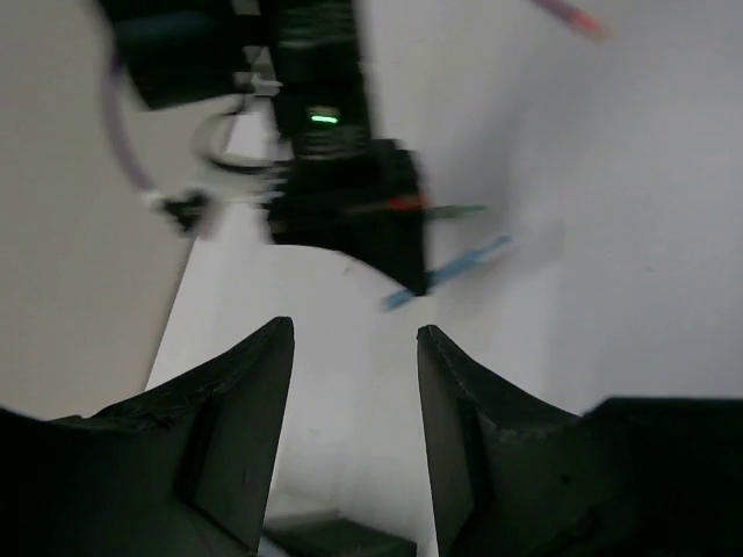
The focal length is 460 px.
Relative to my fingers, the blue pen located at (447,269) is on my right.
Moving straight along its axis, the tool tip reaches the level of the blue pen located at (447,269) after 0.141m.
